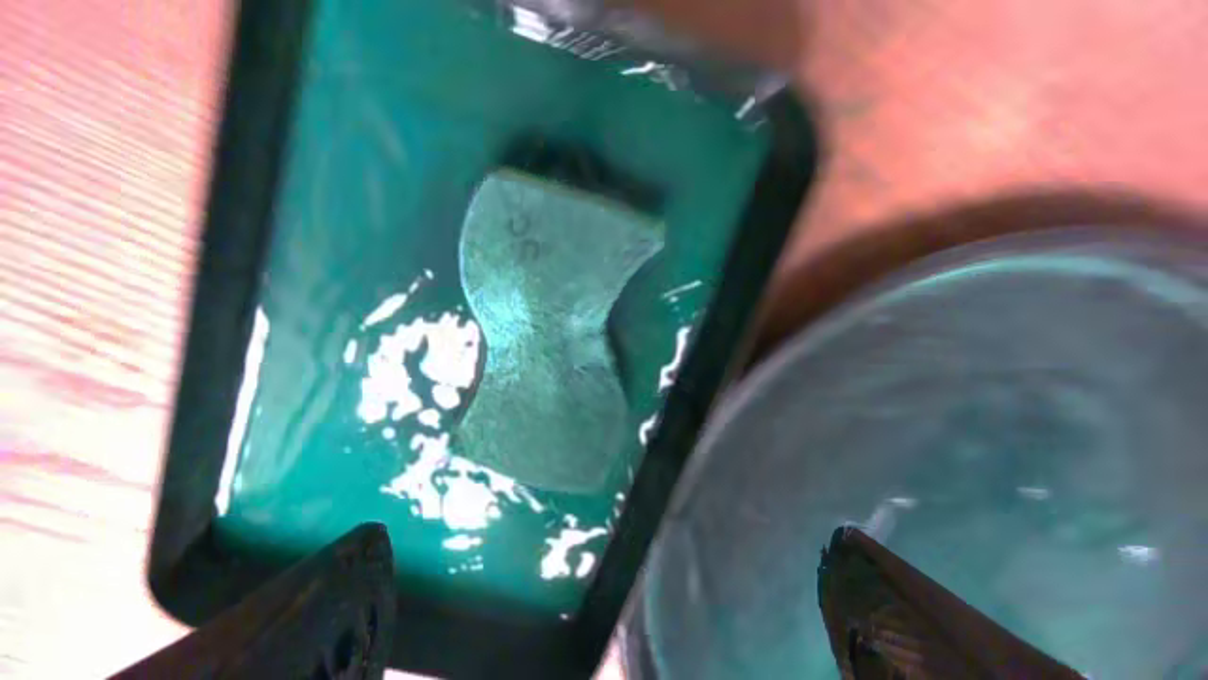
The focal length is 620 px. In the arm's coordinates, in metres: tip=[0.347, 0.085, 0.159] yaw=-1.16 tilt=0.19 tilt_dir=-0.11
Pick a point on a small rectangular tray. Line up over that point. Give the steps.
Small rectangular tray: pixel (359, 148)
Going straight down, the gripper lands at: (570, 320)
Gap right in the image ≈ -0.078 m
Gap up in the image ≈ 0.061 m
Image right, in the arm's axes = (cos(yaw), sin(yaw)) = (cos(-1.16), sin(-1.16)) = (0.399, -0.917)
Image up, in the arm's axes = (-sin(yaw), cos(yaw)) = (0.917, 0.399)
Move = gap right × image right + gap up × image up = -0.078 × (0.399, -0.917) + 0.061 × (0.917, 0.399) = (0.025, 0.096) m
Target = tip + move = (0.347, 0.085) + (0.025, 0.096) = (0.372, 0.181) m
Distance to move = √(0.025² + 0.096²) = 0.099 m
Already lined up (within 0.02 m)? 0.099 ≥ 0.02, so no
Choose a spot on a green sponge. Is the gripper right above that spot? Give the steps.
Green sponge: pixel (555, 244)
Going straight down, the gripper lands at: (570, 320)
Gap right in the image ≈ -0.005 m
Gap up in the image ≈ 0.029 m
Image right, in the arm's axes = (cos(yaw), sin(yaw)) = (cos(-1.16), sin(-1.16)) = (0.399, -0.917)
Image up, in the arm's axes = (-sin(yaw), cos(yaw)) = (0.917, 0.399)
Move = gap right × image right + gap up × image up = -0.005 × (0.399, -0.917) + 0.029 × (0.917, 0.399) = (0.025, 0.016) m
Target = tip + move = (0.347, 0.085) + (0.025, 0.016) = (0.372, 0.101) m
Distance to move = √(0.025² + 0.016²) = 0.030 m
Lined up (within 0.02 m)? 0.030 ≥ 0.02, so no
